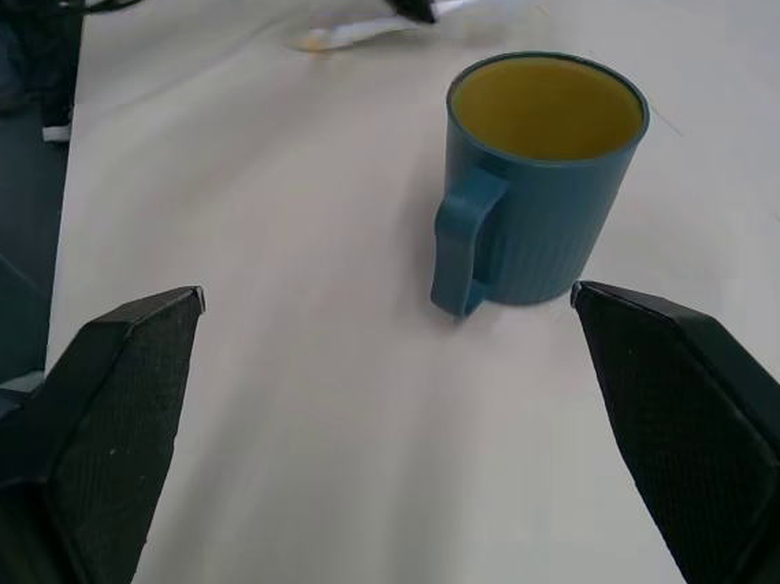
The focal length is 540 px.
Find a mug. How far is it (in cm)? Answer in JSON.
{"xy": [519, 233], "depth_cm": 21.7}
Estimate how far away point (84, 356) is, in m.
0.068
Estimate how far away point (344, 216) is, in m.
0.303
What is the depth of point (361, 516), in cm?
20.7
